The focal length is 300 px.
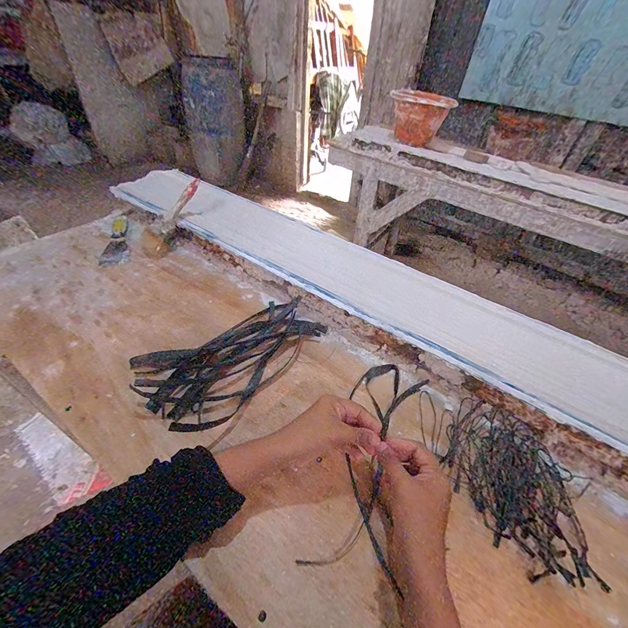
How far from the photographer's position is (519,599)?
0.31 meters

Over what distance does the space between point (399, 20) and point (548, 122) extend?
3.226 ft

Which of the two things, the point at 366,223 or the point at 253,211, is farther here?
the point at 366,223

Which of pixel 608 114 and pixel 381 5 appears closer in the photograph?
pixel 608 114

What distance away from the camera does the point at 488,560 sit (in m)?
0.33

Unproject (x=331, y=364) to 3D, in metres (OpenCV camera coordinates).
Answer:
(0.030, 0.086, 0.507)

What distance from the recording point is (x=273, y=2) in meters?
2.04

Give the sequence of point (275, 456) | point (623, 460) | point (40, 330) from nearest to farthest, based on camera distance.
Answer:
point (275, 456) → point (623, 460) → point (40, 330)

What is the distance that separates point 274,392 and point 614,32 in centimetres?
217.3

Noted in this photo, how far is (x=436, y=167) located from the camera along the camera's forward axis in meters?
1.20

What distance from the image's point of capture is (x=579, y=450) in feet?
1.40

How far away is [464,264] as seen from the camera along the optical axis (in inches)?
86.35

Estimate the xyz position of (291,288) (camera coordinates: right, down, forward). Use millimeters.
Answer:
(-46, -52, 612)

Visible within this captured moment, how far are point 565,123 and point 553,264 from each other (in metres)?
0.79

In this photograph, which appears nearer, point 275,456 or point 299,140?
point 275,456

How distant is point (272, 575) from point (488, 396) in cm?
37.3

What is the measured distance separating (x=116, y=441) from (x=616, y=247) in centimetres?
148.0

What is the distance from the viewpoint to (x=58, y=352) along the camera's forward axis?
0.48 metres

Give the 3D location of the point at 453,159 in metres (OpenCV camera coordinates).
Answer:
(0.544, -0.600, 1.167)

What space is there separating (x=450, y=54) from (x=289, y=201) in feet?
4.85

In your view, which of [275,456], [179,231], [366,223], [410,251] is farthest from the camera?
[410,251]

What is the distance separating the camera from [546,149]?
1.73 meters

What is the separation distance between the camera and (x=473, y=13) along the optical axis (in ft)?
5.29
